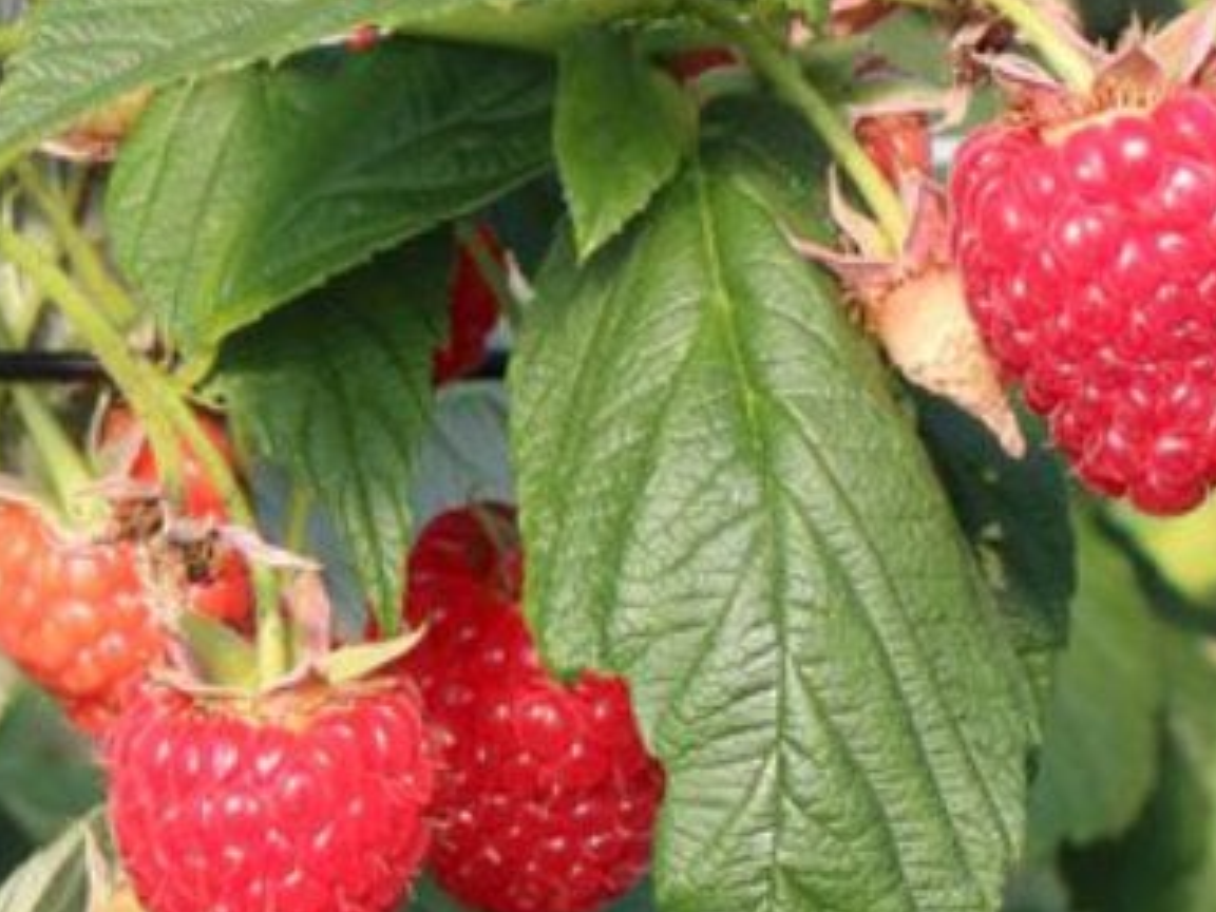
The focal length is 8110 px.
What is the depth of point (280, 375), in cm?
47.9
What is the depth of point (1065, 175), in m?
0.449
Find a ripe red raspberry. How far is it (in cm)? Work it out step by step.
Pixel: (1147, 261)
Opposite edges: (1147, 39), (1154, 514)
Size in the image = sqrt((1154 - 1147)^2 + (514 - 39)^2) = 475 px
Real size ≈ 2.6 cm
Depth = focal length * real size / size in the image = 8110 * 2.6 / 475 = 44.4 cm
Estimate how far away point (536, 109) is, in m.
0.477
